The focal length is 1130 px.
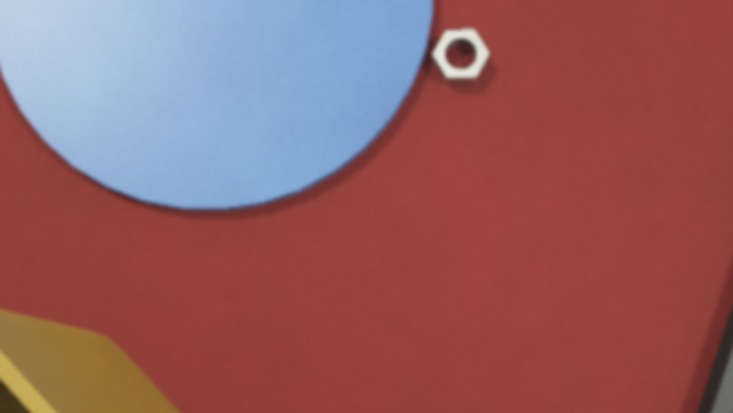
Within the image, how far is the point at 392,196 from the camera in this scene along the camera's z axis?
0.755ft

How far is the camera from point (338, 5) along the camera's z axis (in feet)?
0.764

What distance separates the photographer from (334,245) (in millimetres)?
229

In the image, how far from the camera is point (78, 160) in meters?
0.229

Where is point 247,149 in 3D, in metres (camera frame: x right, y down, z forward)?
(-0.024, -0.011, 0.228)

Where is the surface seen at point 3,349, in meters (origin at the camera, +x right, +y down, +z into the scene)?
(-0.047, 0.019, 0.147)

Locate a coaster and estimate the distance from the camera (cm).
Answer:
(209,23), 23.3 cm

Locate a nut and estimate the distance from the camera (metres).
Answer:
(463, 41), 0.232 metres

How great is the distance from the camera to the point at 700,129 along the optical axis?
231 millimetres

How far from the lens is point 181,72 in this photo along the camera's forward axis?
0.231m

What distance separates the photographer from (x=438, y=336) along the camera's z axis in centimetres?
22.5

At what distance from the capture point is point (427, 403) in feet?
0.731
